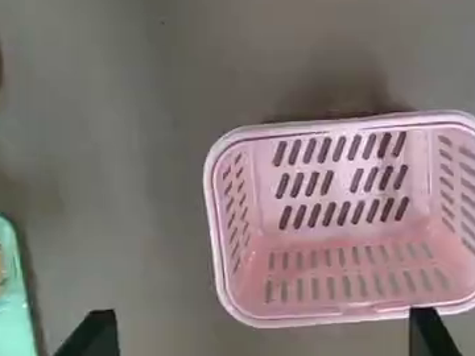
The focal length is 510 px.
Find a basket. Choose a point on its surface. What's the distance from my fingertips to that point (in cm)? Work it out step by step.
Where the fingertips would meet: pixel (268, 311), depth ≈ 15.6 cm
Basket: pixel (348, 219), depth ≈ 63.0 cm
Forward = object depth − fingertip depth = 63.0 − 15.6 = 47.4 cm
Right of the fingertips ≈ 7.4 cm
Down from the fingertips ≈ 5.2 cm
Total distance = √(forward² + right² + down²) = √(47.4² + 7.4² + 5.2²) = 48.3 cm
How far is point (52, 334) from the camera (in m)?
0.67
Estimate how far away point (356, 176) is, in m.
0.62
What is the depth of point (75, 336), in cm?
12.2
